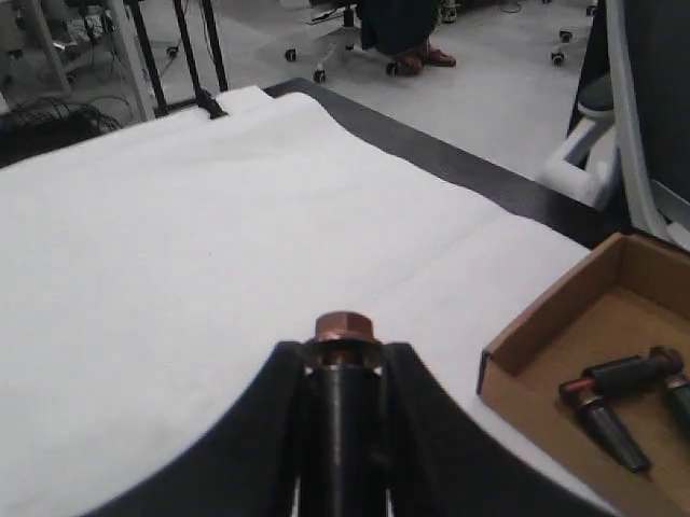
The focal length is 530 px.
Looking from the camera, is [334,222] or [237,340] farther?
[334,222]

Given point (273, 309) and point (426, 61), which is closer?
point (273, 309)

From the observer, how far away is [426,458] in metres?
0.074

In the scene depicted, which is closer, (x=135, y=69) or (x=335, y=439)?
(x=335, y=439)

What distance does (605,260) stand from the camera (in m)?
0.357

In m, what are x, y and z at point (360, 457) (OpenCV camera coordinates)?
(0.003, 0.042, 0.100)

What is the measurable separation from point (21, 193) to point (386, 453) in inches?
21.02

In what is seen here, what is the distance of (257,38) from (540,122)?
6.297 feet

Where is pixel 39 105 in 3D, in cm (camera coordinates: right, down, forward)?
(-145.4, -61.7, 253.4)

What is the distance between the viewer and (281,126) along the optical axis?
58.7cm

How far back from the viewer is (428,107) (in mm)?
2383

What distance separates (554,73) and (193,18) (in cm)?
188.5

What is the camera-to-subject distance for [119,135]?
23.89 inches

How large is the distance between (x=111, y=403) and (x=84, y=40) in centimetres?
313.5

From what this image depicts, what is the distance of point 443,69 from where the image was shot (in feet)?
8.984

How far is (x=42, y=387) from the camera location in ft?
1.093

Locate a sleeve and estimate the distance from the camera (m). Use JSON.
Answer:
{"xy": [345, 415], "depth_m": 0.103}

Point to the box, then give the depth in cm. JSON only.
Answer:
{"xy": [547, 306], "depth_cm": 32.0}

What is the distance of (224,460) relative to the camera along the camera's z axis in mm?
72
